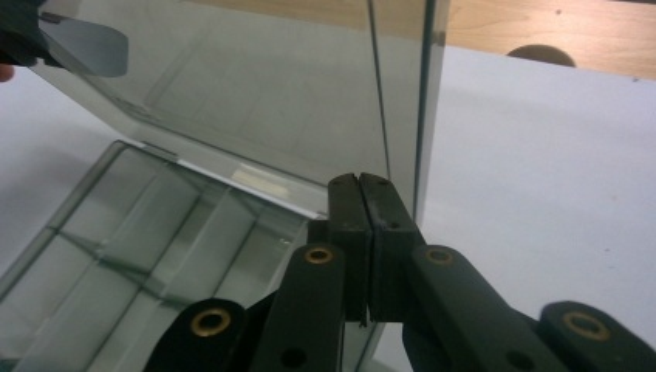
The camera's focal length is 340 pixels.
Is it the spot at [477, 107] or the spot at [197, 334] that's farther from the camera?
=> spot at [477, 107]
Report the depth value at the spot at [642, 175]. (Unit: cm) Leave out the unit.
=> 18.6
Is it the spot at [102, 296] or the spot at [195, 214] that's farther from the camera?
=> spot at [195, 214]
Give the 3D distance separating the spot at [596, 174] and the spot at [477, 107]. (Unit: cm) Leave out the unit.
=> 7.9
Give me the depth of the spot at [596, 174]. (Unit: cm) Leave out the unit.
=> 19.1
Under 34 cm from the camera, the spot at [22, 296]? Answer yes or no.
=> yes
